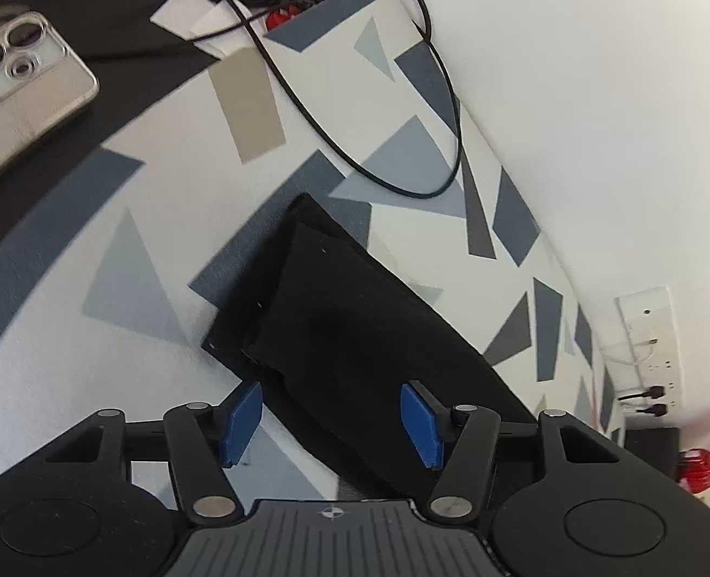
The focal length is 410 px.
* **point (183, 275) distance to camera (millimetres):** 180
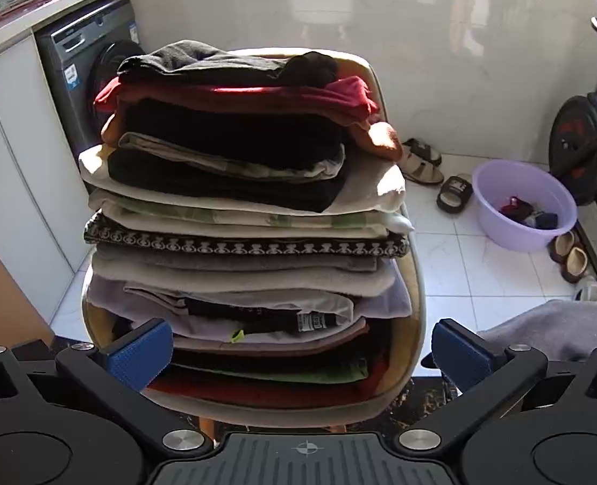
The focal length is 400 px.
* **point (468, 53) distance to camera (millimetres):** 1460
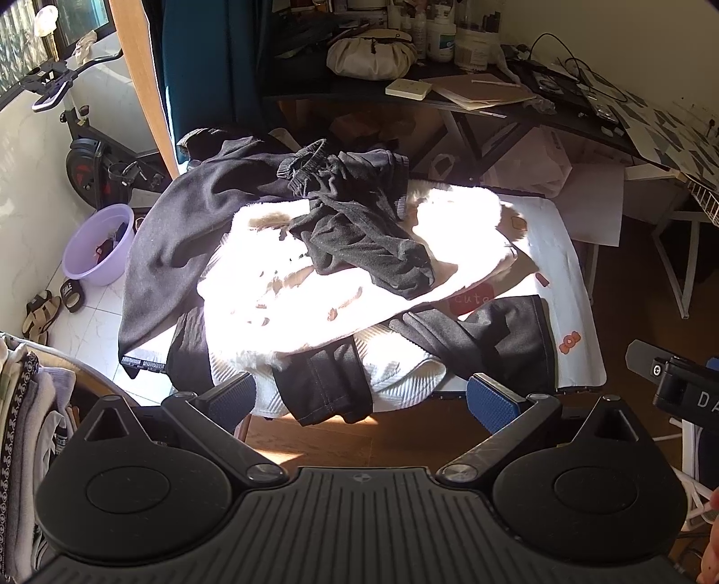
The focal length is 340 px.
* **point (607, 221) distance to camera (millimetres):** 878
